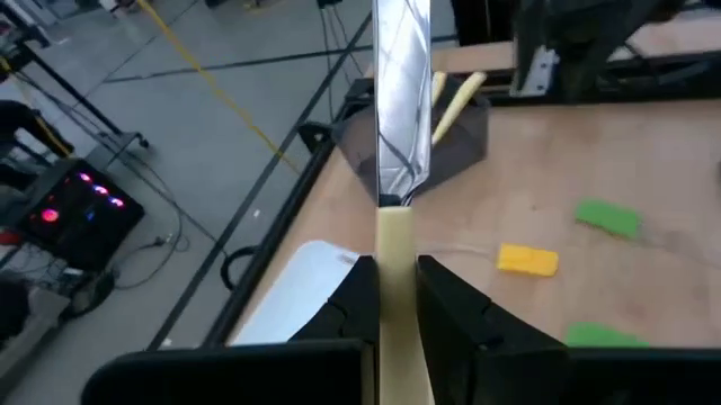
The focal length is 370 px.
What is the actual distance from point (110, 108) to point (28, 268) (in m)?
2.298

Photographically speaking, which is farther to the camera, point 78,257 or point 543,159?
point 78,257

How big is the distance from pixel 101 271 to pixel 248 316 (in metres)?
2.142

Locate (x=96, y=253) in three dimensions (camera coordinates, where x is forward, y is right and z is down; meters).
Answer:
(2.116, -1.567, 0.280)

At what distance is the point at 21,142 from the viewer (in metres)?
2.416

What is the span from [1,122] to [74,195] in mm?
798

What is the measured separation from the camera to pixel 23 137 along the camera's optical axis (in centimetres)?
241.9

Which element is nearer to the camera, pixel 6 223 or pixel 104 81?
pixel 6 223

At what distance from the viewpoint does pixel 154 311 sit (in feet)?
5.750

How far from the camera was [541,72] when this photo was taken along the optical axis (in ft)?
1.817

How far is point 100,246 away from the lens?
2137 millimetres

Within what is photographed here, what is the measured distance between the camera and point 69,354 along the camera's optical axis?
177.0 centimetres

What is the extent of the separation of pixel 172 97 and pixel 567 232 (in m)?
3.741

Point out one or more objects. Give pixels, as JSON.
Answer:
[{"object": "pale-handled knife", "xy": [400, 135]}]

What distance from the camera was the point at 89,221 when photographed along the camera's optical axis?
2.085 m

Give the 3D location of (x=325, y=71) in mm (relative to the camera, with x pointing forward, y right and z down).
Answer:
(2706, -286, -1002)

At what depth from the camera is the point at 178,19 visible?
500.5 cm

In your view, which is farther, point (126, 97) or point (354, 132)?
point (126, 97)
